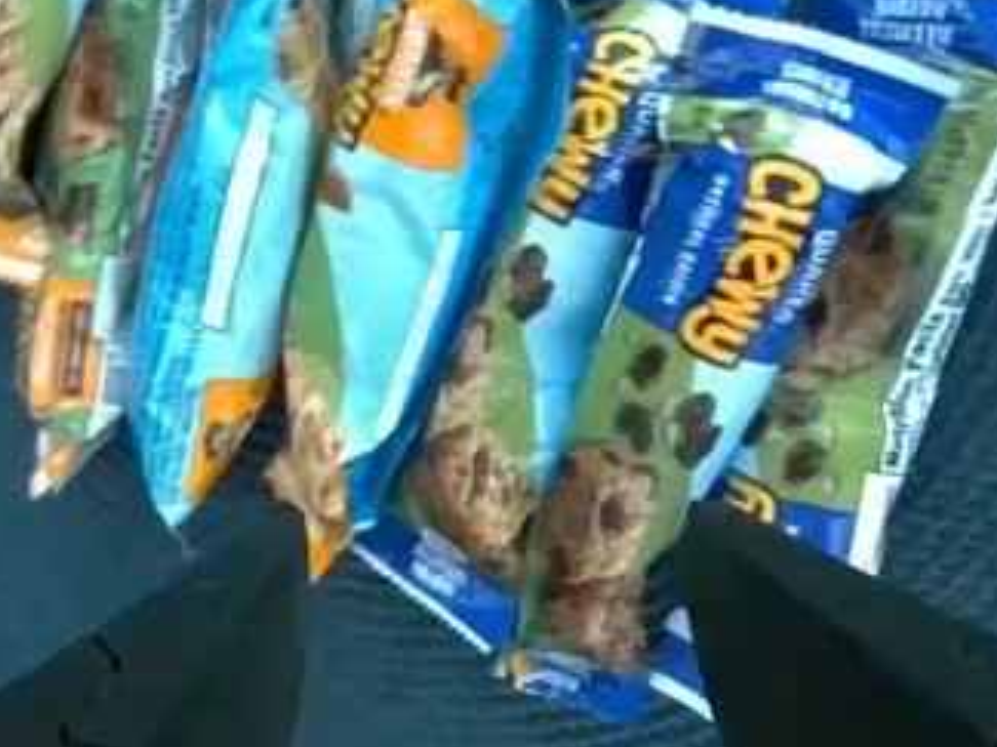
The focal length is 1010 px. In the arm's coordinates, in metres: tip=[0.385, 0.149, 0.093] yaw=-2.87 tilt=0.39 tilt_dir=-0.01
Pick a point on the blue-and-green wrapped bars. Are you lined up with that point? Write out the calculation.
Blue-and-green wrapped bars: at (736, 299)
Where the gripper would land: (632, 399)
Gap right in the picture ~ 0.016 m
Gap up in the picture ~ 0.018 m
Picture right, in the arm's axes = (cos(yaw), sin(yaw)) = (cos(-2.87), sin(-2.87)) = (-0.963, -0.268)
Picture up, in the arm's axes = (-sin(yaw), cos(yaw)) = (0.268, -0.963)
Move = gap right * picture right + gap up * picture up = 0.016 * (-0.963, -0.268) + 0.018 * (0.268, -0.963) = (-0.011, -0.022) m
Target = tip + move = (0.385, 0.149) + (-0.011, -0.022) = (0.374, 0.127) m
Length of the move = sqrt((-0.011)**2 + (-0.022)**2) = 0.025 m
Lined up (within 0.02 m)? 0.025 >= 0.02, so no
